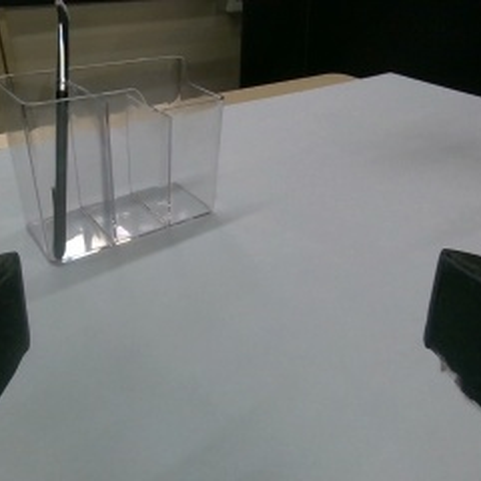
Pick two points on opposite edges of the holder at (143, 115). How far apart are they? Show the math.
True span ≈ 11.6 cm
Edges: (105, 64), (135, 238)
Span in the image = √((135 − 105)² + (238 − 64)²) = 177 px
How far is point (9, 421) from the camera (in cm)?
18.4
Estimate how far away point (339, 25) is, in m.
1.348
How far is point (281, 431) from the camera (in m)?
0.184
